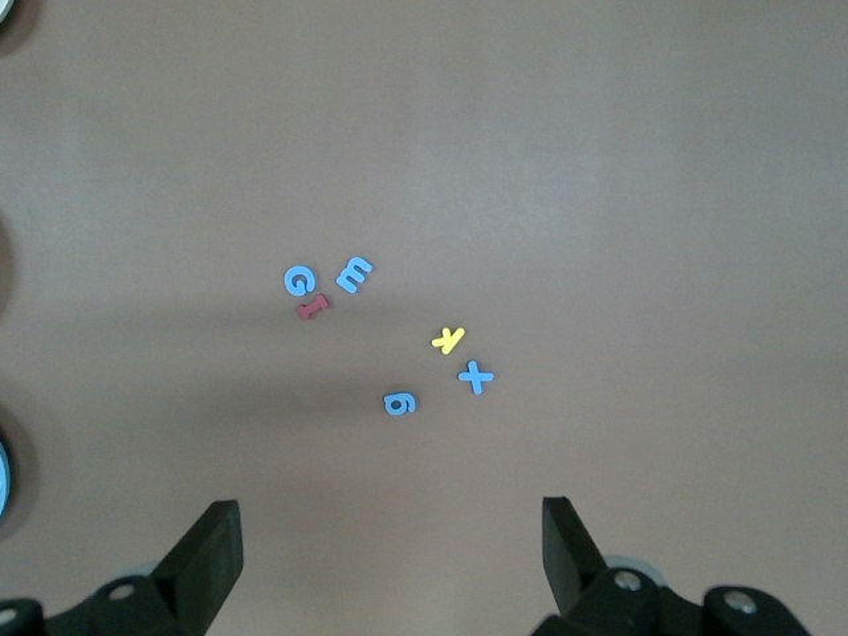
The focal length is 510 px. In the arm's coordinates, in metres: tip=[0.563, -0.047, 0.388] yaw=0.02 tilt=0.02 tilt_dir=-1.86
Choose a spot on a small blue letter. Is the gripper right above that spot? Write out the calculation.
Small blue letter: at (399, 403)
Spot straight below the gripper: (414, 327)
Error right in the picture ≈ -0.018 m
Error up in the picture ≈ -0.084 m
Picture right, in the arm's axes = (cos(yaw), sin(yaw)) = (cos(0.02), sin(0.02)) = (1.000, 0.020)
Picture up, in the arm's axes = (-sin(yaw), cos(yaw)) = (-0.020, 1.000)
Move = error right · picture right + error up · picture up = -0.018 · (1.000, 0.020) + (-0.084) · (-0.020, 1.000) = (-0.016, -0.084) m
Target = tip + move = (0.563, -0.047) + (-0.016, -0.084) = (0.547, -0.131) m
Length of the move = √((-0.016)² + (-0.084)²) = 0.086 m
Lined up (within 0.02 m)? 0.086 ≥ 0.02, so no
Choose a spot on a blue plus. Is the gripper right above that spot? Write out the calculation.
Blue plus: at (475, 376)
Spot straight below the gripper: (414, 327)
Error right in the picture ≈ 0.065 m
Error up in the picture ≈ -0.053 m
Picture right, in the arm's axes = (cos(yaw), sin(yaw)) = (cos(0.02), sin(0.02)) = (1.000, 0.020)
Picture up, in the arm's axes = (-sin(yaw), cos(yaw)) = (-0.020, 1.000)
Move = error right · picture right + error up · picture up = 0.065 · (1.000, 0.020) + (-0.053) · (-0.020, 1.000) = (0.066, -0.052) m
Target = tip + move = (0.563, -0.047) + (0.066, -0.052) = (0.629, -0.099) m
Length of the move = √(0.066² + (-0.052)²) = 0.084 m
Lined up (within 0.02 m)? 0.084 ≥ 0.02, so no
